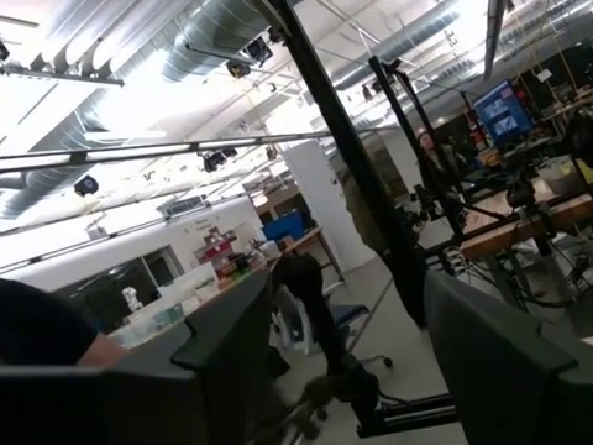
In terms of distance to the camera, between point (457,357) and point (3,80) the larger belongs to point (3,80).
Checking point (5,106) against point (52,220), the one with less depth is point (5,106).
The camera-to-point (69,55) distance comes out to 2.2 metres.
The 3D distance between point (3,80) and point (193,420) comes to 2.8 metres.
